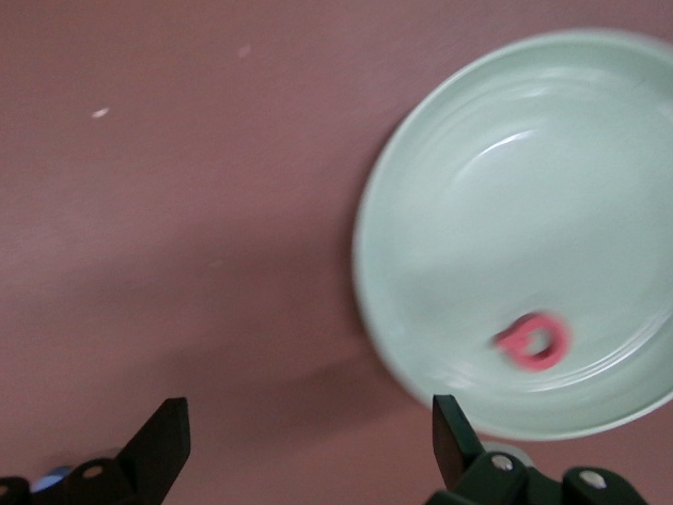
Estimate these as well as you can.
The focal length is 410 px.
Operator: Checking: how far is pixel (x=28, y=217) from my camera right now?
A: 22 centimeters B: 11 centimeters C: 2 centimeters D: 5 centimeters
Robot: A: 22 centimeters
Operator: Depth reading at pixel (x=10, y=346)?
A: 24 centimeters B: 81 centimeters C: 44 centimeters D: 150 centimeters
Robot: A: 24 centimeters
Operator: I wonder if pixel (x=69, y=479) is further away from the camera than pixel (x=440, y=205).
A: No B: Yes
Robot: A: No
Operator: How much distance separates the camera from pixel (x=392, y=41)?
A: 21 centimeters B: 5 centimeters C: 10 centimeters D: 3 centimeters
Robot: A: 21 centimeters
Operator: how far pixel (x=392, y=41) from pixel (x=69, y=479)
A: 21 centimeters B: 13 centimeters
Robot: A: 21 centimeters
Operator: What's the depth of pixel (x=350, y=215) in this frame?
A: 11 centimeters B: 22 centimeters
Robot: B: 22 centimeters
Operator: Compute the depth of pixel (x=537, y=140) in camera coordinates.
A: 21 centimeters B: 37 centimeters
Robot: A: 21 centimeters
